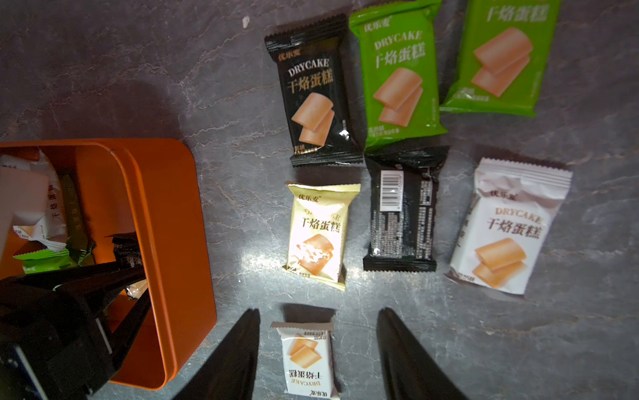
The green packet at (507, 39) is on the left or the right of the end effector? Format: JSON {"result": "right"}
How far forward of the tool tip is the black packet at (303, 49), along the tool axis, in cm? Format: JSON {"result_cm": 10.7}
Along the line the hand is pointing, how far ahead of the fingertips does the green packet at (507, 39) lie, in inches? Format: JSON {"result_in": 3.4}
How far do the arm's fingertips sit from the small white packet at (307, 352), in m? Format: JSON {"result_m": 0.129}
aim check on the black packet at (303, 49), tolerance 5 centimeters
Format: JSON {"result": false}
